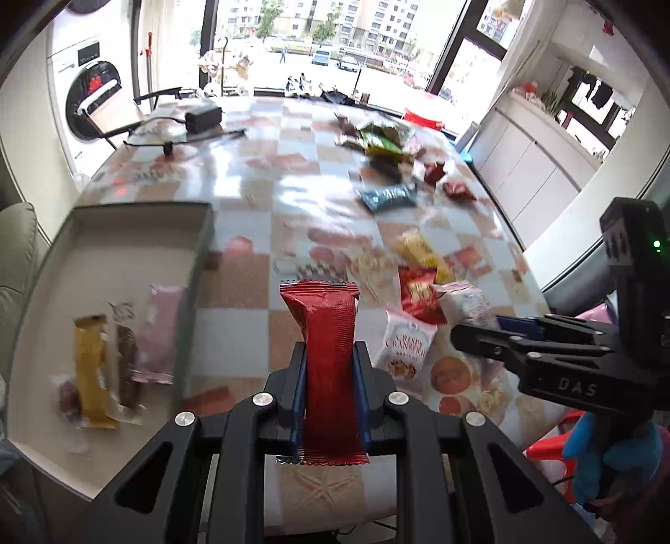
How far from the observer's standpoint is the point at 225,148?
0.345 m

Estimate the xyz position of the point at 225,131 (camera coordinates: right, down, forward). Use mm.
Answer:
(-187, -281, 379)

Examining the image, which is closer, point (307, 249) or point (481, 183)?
point (307, 249)

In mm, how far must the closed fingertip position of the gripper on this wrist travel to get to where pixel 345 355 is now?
22

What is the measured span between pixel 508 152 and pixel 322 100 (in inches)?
52.26

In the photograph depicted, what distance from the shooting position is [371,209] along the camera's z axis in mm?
328

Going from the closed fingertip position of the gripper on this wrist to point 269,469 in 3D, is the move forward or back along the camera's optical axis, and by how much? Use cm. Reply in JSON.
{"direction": "forward", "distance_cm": 2.1}

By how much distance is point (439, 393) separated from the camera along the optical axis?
214mm

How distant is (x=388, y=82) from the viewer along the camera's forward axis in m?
1.765

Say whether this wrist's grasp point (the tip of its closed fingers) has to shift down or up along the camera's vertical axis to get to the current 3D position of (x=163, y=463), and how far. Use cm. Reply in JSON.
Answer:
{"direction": "down", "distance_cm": 1.7}

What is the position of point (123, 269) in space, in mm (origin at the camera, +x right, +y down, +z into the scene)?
(-212, -17, 203)

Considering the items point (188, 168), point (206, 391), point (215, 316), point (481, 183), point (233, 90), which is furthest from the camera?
point (481, 183)

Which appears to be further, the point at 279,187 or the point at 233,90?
the point at 233,90

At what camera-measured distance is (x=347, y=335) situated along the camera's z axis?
11.3 cm

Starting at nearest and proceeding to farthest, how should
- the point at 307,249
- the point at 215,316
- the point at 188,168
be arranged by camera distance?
the point at 215,316 < the point at 307,249 < the point at 188,168

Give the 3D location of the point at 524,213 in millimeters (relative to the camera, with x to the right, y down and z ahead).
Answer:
(1268, -471, 1263)

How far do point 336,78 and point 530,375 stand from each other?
2.566 meters

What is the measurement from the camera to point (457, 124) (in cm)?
176.0

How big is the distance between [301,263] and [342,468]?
7.59 inches

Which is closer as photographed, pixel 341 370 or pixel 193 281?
pixel 341 370

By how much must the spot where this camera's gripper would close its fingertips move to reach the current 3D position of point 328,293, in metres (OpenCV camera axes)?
(0.000, -0.031, -0.004)

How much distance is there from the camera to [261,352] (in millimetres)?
203

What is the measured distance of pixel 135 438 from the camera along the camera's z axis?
0.131 metres

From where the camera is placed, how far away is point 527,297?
1.047ft

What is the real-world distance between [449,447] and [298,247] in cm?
23.5

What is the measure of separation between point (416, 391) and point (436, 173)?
1.222 feet

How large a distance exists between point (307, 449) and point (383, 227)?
0.275 metres
